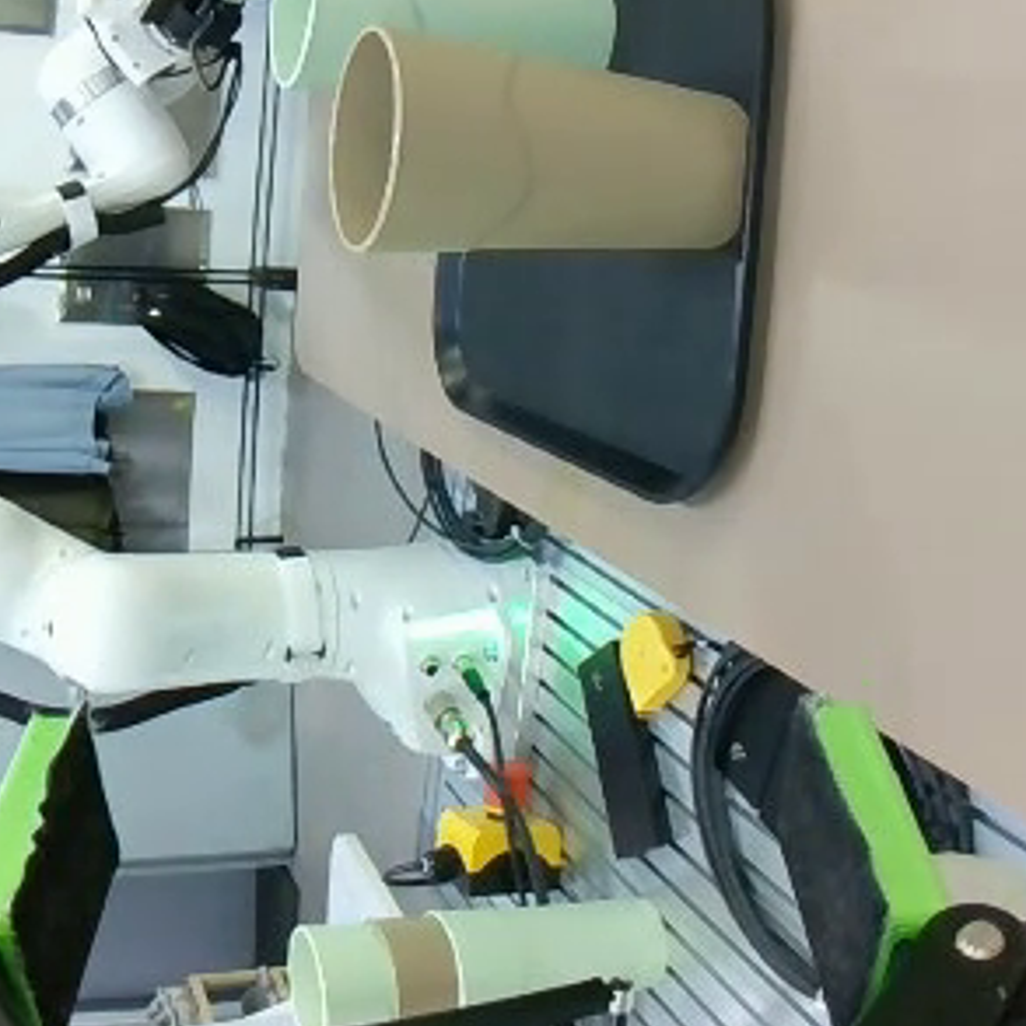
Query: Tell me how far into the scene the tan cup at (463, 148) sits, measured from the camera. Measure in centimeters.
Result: About 43.9 cm from the camera.
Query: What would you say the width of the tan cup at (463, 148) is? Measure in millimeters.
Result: 70 mm, roughly.
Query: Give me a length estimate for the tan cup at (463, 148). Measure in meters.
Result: Roughly 0.168 m.
